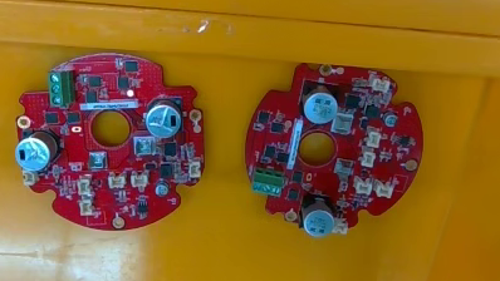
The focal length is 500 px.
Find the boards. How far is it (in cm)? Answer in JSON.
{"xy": [108, 141], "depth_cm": 25.2}
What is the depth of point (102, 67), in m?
0.24
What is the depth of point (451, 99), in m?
0.26
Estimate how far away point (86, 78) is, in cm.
24.0
